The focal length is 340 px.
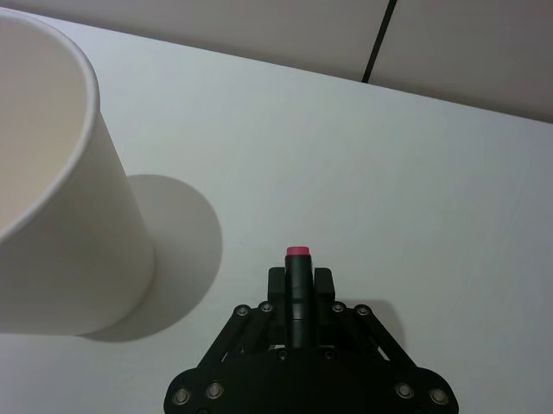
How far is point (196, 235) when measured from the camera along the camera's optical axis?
0.18 meters

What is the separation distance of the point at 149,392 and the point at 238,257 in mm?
71

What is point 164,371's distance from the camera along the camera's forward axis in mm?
151

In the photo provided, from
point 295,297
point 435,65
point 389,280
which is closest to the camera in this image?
point 295,297

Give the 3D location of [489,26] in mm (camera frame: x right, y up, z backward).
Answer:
(131, 112, -208)

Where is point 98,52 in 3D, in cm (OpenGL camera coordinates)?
(-12.8, 11.0, -23.9)

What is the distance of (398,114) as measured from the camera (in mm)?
227

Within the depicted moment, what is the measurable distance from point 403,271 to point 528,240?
0.260 feet

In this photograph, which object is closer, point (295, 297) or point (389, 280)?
point (295, 297)

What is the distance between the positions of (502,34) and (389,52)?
68 mm

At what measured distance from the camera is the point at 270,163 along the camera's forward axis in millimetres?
203

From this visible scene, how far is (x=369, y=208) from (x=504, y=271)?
3.12 inches

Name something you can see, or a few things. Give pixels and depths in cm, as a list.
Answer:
- red-tipped pen [297, 259]: 16.3 cm

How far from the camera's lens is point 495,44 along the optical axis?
216 mm

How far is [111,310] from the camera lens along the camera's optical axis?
13.6 centimetres

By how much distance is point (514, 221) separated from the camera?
0.20 m

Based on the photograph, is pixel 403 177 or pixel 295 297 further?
pixel 403 177

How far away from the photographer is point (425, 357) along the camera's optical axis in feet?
0.53
